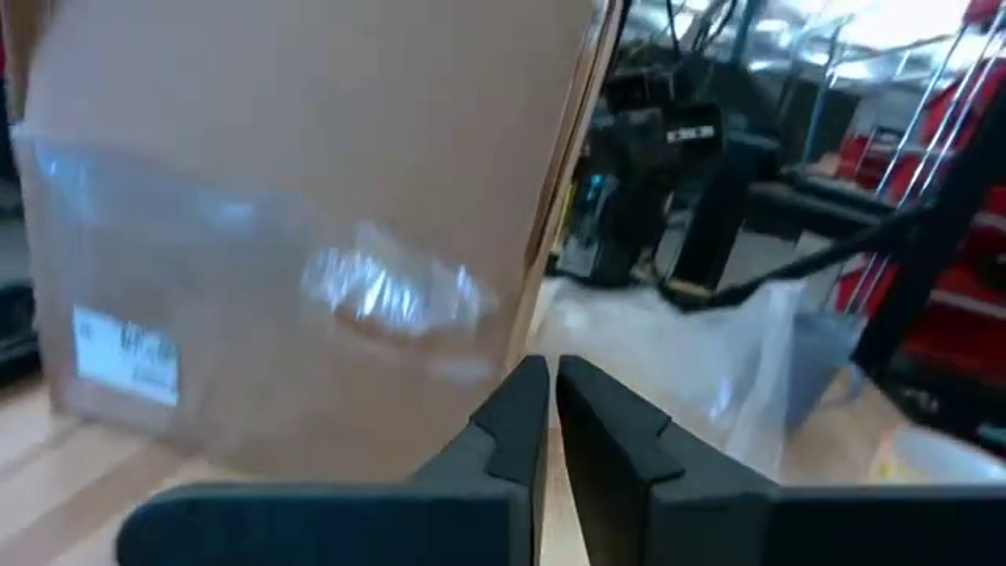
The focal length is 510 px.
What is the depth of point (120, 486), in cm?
25.8
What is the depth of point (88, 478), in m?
0.257
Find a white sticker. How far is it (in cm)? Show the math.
Location: (128, 354)
Endpoints: (75, 339), (177, 373)
Apparent span = sqrt((177 - 75)^2 + (373 - 339)^2) = 108 px
Actual span ≈ 5.9 cm
Depth = focal length * actual span / apparent span = 510 * 5.9 / 108 = 27.9 cm
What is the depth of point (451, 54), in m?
0.200
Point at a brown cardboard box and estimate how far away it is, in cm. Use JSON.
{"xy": [385, 112], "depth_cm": 21.1}
